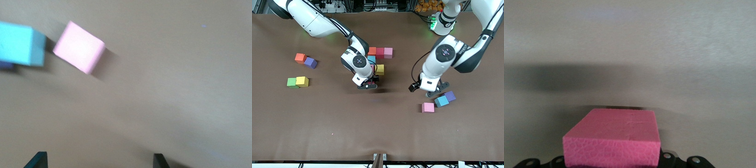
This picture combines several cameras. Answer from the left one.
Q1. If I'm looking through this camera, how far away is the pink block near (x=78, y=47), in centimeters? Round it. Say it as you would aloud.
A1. thirty centimetres

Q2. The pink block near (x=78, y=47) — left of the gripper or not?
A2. yes

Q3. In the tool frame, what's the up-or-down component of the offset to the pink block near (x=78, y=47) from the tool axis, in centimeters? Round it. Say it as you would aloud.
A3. up by thirteen centimetres

